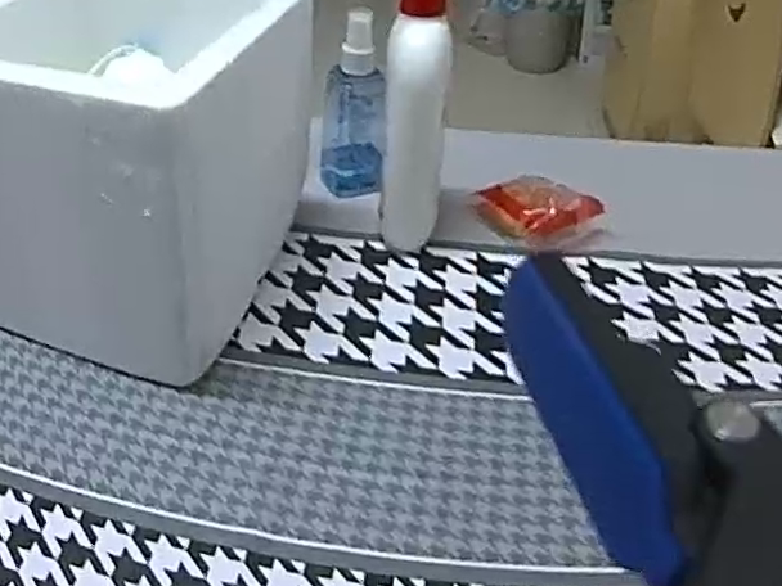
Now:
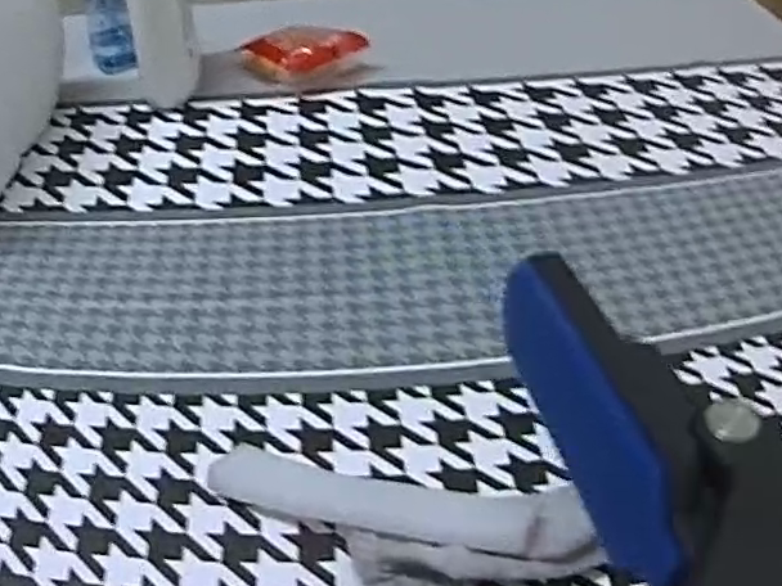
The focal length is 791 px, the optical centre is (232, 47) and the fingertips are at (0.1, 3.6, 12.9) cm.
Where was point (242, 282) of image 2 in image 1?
[489, 465]
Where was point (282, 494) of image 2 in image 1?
out of view
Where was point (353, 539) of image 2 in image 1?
out of view
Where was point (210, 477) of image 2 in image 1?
out of view
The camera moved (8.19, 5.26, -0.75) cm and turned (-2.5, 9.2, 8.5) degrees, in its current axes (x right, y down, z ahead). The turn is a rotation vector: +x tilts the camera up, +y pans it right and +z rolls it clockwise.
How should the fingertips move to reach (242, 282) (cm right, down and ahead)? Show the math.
Match in image 1: (489, 465)
Lens distortion: too large to triangulate
Depth: about 32.0 cm
Right of the camera: about 0.4 cm
Down from the camera: about 9.8 cm
From the fingertips = (right, down, depth) - fingertips = (0.4, 9.8, 32.0) - (0.1, 3.6, 12.9) = (0.3, 6.2, 19.1) cm
Would closing now pinch that exact spot? no
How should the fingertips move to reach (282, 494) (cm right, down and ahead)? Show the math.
Match in image 1: out of view, so can't triangulate
Depth: about 21.2 cm
Right of the camera: about 1.5 cm
Down from the camera: about 13.6 cm
From the fingertips = (right, down, depth) - fingertips = (1.5, 13.6, 21.2) - (0.1, 3.6, 12.9) = (1.4, 10.0, 8.3) cm
Would closing now pinch that exact spot? no
